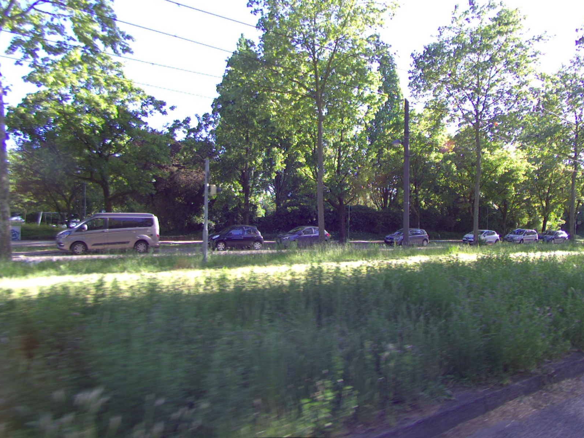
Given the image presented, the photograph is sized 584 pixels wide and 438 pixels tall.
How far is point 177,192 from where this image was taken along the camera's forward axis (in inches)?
1435

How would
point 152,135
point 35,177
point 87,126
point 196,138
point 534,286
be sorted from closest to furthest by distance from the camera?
1. point 534,286
2. point 87,126
3. point 152,135
4. point 196,138
5. point 35,177

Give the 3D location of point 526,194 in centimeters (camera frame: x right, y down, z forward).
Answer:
(3465, -345, 5305)

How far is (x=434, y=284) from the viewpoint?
4602mm

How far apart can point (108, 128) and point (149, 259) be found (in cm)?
1226

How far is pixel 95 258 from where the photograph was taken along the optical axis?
11.5 metres

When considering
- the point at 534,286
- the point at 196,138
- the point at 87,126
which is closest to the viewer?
the point at 534,286

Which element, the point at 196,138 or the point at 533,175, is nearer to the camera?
the point at 196,138

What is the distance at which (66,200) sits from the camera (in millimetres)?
30450

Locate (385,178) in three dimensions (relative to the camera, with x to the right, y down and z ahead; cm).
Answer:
(961, -395, 3679)

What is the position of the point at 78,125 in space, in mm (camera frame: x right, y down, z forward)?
(-10903, -4585, 18378)

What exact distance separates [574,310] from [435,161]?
31.8m

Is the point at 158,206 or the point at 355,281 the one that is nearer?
the point at 355,281

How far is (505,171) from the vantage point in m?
37.1

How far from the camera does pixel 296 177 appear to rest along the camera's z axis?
39486 millimetres

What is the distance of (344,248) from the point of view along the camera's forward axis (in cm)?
1523

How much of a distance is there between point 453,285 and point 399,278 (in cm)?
79

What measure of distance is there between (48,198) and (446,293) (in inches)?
1333

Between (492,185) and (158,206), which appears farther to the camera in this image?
(492,185)

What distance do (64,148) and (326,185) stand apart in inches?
697

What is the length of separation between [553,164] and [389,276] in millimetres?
48641

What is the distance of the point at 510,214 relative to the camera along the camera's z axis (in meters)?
54.6

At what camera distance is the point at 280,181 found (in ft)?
127
